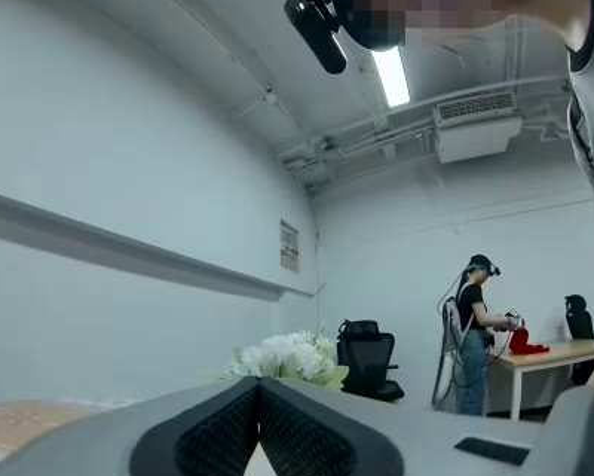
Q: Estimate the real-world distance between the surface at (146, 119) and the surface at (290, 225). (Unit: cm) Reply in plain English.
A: In the real scene, the surface at (146, 119) and the surface at (290, 225) are separated by 170.6 cm, point to point.
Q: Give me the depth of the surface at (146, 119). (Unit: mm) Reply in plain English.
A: From where the picture was taken, the surface at (146, 119) is about 1134 mm away.
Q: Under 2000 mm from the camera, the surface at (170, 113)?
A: Yes.
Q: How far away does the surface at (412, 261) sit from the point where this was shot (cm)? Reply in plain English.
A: From where the picture was taken, the surface at (412, 261) is about 243.2 cm away.
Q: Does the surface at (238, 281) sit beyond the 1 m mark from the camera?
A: Yes.
